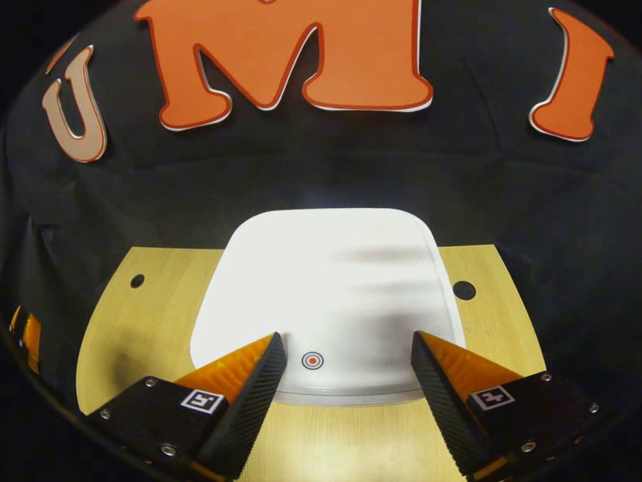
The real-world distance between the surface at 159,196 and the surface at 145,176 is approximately 6.2 centimeters.
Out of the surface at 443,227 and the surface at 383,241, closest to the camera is the surface at 383,241.
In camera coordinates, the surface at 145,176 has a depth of 35.8 centimeters.
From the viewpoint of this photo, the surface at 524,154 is 26.2 centimeters away.
